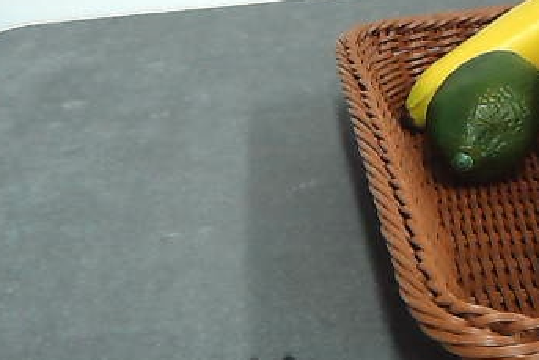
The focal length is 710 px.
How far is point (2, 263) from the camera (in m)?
0.368
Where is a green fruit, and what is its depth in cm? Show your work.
Position in the image: (489, 106)
Opposite edges: (443, 83), (530, 148)
Size in pixels = sqrt((530 - 443)^2 + (148 - 83)^2) = 109 px
True size ≈ 5.3 cm
Distance from the camera = focal length * true size / size in pixels = 710 * 5.3 / 109 = 34.5 cm
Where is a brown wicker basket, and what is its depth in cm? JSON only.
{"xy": [469, 246], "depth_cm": 32.8}
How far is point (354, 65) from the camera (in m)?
0.390
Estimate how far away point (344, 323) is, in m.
0.306
